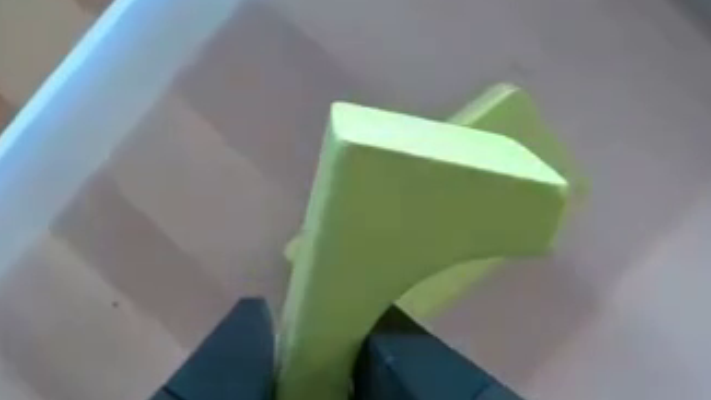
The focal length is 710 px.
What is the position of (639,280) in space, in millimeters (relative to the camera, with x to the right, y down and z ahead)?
(67, 20, 183)

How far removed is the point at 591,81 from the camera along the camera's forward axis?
17.4cm

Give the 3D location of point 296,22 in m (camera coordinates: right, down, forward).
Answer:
(-0.014, -0.040, 0.162)

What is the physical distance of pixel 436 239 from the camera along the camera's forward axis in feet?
0.286

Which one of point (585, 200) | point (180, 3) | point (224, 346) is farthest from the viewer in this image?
point (585, 200)

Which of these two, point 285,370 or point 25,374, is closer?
point 285,370

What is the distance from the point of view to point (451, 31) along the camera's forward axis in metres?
0.167

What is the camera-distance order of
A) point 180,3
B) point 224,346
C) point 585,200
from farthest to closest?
point 585,200 → point 180,3 → point 224,346

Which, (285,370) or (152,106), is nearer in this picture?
(285,370)

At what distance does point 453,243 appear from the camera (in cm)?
8.8

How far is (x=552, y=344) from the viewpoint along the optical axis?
7.19 inches

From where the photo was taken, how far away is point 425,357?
85 mm

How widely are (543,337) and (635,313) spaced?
0.075 ft

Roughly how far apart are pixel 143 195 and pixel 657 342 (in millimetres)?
130

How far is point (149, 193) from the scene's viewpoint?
0.537 ft

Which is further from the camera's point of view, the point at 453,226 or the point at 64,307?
the point at 64,307

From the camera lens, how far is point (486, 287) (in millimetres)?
178

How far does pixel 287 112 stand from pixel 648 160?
8.5cm

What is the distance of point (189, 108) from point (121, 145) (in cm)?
1.8

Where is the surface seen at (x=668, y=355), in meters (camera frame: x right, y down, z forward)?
(0.075, 0.038, 0.187)

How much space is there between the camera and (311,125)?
16.6cm

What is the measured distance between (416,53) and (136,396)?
0.350 feet

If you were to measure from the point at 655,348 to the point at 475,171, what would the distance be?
0.405ft
